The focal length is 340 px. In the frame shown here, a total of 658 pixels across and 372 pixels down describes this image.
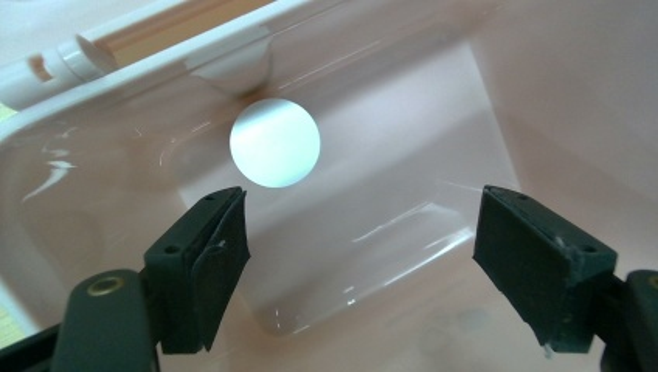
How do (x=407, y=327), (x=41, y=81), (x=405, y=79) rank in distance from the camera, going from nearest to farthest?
(x=41, y=81)
(x=407, y=327)
(x=405, y=79)

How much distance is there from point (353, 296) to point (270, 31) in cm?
18.7

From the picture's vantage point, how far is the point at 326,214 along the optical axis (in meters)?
0.218

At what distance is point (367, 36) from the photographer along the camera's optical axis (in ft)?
0.663

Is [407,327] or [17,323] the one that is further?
[407,327]

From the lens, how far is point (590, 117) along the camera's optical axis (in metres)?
0.171

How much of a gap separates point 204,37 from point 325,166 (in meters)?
0.141

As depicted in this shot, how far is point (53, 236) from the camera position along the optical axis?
95 mm

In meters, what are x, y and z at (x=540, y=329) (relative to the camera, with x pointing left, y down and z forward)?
(-0.048, 0.032, 0.075)

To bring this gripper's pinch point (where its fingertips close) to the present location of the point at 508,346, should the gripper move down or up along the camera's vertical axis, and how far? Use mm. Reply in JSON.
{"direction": "down", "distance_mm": 65}

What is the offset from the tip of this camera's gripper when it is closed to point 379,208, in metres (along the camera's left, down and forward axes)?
(-0.024, 0.007, 0.110)

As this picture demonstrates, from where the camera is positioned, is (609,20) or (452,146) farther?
(452,146)

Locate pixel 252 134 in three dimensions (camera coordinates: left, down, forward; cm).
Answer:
(3.4, -2.3, 14.9)

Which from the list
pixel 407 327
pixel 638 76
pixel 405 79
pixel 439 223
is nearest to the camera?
pixel 638 76

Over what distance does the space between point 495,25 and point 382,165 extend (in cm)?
10.6

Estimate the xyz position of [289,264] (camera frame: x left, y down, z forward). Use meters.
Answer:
(0.026, 0.051, 0.220)

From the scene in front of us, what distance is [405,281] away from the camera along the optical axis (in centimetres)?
23.1

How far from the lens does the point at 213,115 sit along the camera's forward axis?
0.637 ft

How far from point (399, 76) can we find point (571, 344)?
17.3 cm

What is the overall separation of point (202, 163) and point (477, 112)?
179 mm

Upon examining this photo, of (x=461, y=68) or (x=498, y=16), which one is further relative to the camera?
(x=461, y=68)

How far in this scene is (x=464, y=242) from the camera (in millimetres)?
237

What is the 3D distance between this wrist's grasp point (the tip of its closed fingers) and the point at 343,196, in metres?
0.104

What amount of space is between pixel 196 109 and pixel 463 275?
186 mm

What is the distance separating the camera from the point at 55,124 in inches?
3.06

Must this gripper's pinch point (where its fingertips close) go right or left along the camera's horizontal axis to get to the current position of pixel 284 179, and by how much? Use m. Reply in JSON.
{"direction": "left", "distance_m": 0.030}

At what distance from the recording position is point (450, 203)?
0.232 metres
